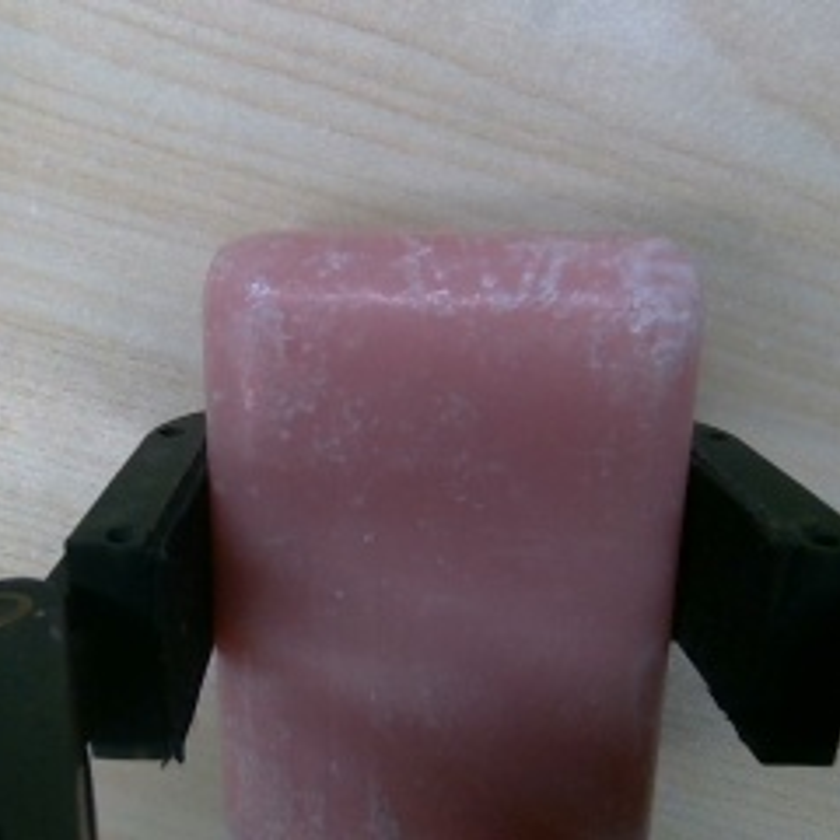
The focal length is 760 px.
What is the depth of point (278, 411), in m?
0.069
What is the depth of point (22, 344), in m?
0.112
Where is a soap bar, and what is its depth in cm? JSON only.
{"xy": [453, 376], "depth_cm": 6.7}
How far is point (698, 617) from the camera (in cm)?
8.1
